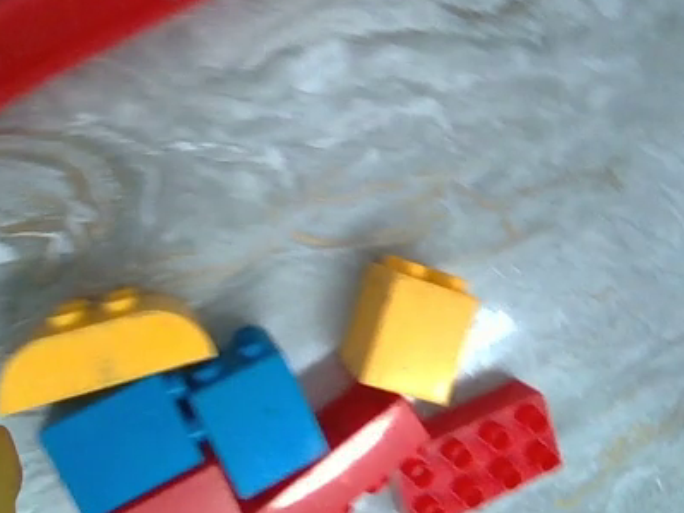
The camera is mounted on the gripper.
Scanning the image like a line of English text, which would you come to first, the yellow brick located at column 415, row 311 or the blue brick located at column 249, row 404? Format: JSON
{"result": "the blue brick"}

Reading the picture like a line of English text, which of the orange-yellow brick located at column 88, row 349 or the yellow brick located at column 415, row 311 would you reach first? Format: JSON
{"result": "the orange-yellow brick"}

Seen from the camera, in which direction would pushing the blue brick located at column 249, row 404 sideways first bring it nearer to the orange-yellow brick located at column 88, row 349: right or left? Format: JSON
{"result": "left"}

